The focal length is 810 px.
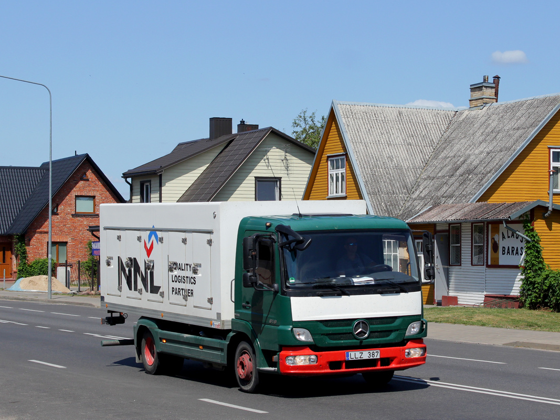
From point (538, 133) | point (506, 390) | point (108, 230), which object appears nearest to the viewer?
point (506, 390)

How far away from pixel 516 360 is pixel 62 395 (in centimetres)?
802

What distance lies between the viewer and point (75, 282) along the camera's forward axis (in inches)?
2041

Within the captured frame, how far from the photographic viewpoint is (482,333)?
63.5 ft

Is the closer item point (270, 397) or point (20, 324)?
point (270, 397)

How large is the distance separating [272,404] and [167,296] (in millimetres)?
3113

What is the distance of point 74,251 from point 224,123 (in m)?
13.6

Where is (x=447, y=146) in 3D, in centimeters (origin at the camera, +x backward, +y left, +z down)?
(-3225, -671, -253)

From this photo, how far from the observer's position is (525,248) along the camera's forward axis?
24852mm

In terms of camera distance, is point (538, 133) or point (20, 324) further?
point (538, 133)

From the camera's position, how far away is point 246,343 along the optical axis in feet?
35.2

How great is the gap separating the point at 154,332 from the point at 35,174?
4852 cm

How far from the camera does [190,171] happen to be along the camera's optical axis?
143 feet

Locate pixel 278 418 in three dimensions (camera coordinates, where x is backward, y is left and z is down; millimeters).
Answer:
(-8969, 17, 2313)

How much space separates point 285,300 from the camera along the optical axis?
32.7 ft

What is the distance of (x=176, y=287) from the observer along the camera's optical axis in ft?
39.7

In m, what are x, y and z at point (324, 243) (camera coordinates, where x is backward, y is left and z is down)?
(-10.26, -0.57, 0.43)

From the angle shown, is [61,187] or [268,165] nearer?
[268,165]

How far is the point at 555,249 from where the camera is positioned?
25.7 meters

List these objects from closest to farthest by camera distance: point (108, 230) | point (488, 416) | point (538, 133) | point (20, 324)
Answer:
point (488, 416)
point (108, 230)
point (20, 324)
point (538, 133)

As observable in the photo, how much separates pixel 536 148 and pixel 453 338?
12.5 metres

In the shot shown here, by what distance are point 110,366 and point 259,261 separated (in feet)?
15.8

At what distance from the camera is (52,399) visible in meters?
10.6
